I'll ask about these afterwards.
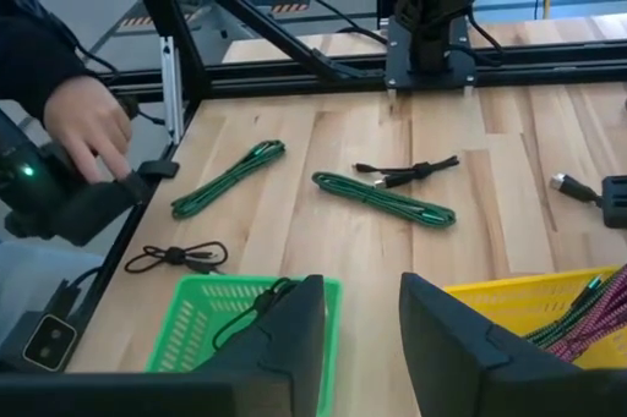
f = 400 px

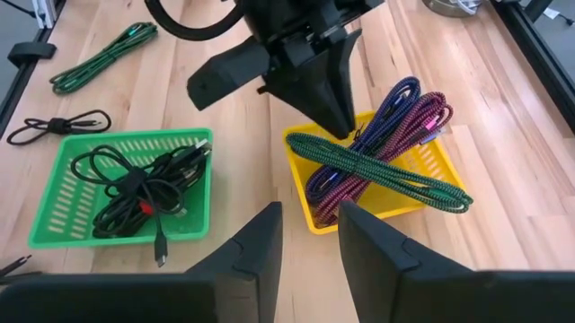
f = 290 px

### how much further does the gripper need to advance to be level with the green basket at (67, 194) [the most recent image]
Something like 15.9 centimeters.

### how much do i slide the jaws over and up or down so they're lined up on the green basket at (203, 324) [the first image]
Go 13.0 centimeters left and 16.9 centimeters down.

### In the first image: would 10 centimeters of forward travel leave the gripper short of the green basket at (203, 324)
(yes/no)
Yes.

